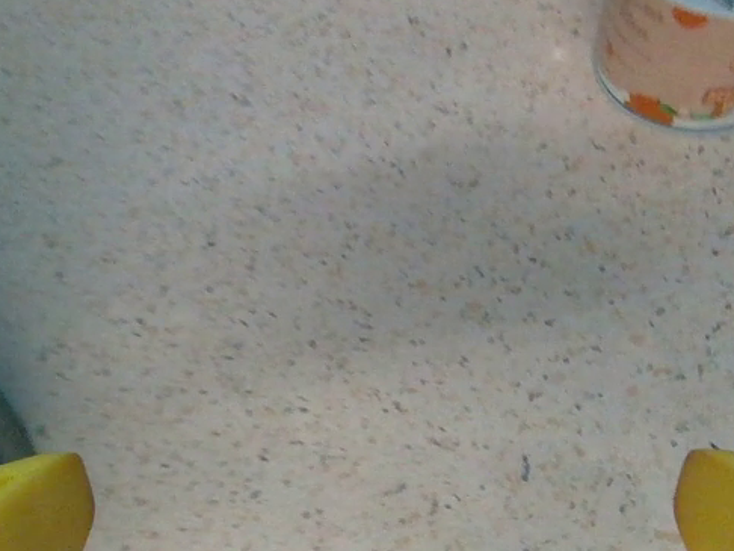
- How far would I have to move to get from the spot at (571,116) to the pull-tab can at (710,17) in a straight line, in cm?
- About 6.7 centimetres.
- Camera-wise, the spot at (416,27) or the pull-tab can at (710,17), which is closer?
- The pull-tab can at (710,17).
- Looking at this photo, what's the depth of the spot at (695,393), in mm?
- About 187 millimetres.
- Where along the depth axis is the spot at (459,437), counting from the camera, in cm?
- About 20.1 centimetres.
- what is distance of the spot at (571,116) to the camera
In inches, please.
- About 9.0 inches.
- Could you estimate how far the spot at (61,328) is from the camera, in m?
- About 0.256 metres.
